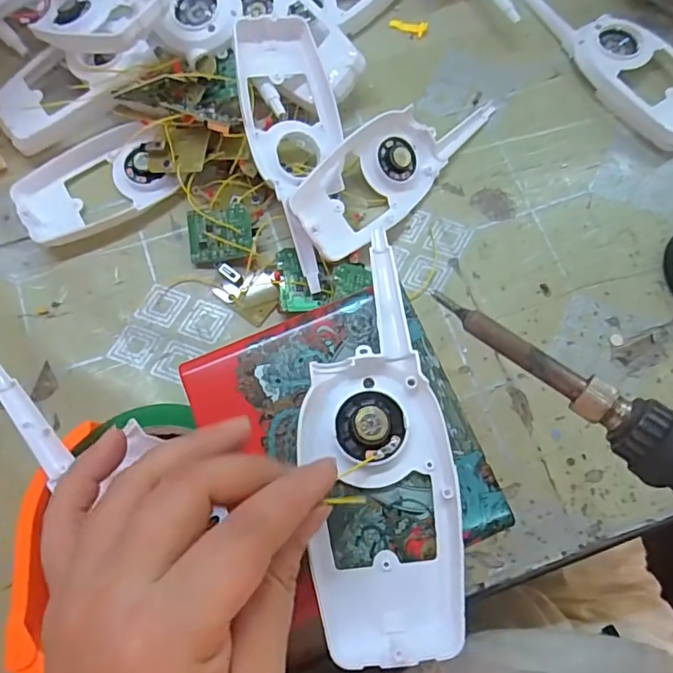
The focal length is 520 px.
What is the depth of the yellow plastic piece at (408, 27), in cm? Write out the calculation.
Edge pixels: (388, 25), (428, 28)
Real size ~ 2.9 cm
Size in the image = sqrt((428 - 388)**2 + (28 - 25)**2) = 40 px
Distance = focal length * real size / size in the image = 520 * 2.9 / 40 = 37.7 cm
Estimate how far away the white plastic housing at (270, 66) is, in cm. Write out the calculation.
Edge pixels: (258, 17), (319, 292)
Real size ~ 17.8 cm
Size in the image = sqrt((319 - 258)**2 + (292 - 17)**2) = 282 px
Distance = focal length * real size / size in the image = 520 * 17.8 / 282 = 32.8 cm
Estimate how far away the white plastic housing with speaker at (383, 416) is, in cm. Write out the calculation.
Edge pixels: (372, 231), (426, 661)
Real size ~ 17.5 cm
Size in the image = sqrt((426 - 372)**2 + (661 - 231)**2) = 433 px
Distance = focal length * real size / size in the image = 520 * 17.5 / 433 = 21.0 cm
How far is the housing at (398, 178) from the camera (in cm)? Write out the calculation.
Edge pixels: (329, 261), (488, 103)
Real size ~ 14.5 cm
Size in the image = sqrt((488 - 329)**2 + (261 - 103)**2) = 224 px
Distance = focal length * real size / size in the image = 520 * 14.5 / 224 = 33.7 cm
